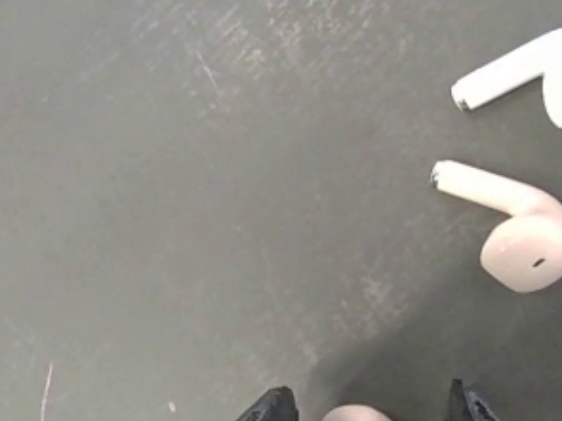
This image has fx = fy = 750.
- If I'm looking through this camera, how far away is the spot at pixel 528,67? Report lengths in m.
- 0.136 m
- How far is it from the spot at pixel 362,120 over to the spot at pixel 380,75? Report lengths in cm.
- 1.0 cm
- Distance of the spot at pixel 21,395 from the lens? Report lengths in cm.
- 18.4 cm
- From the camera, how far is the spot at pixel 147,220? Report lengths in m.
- 0.172 m
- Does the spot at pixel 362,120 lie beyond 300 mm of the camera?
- no
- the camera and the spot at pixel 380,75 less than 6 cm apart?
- no
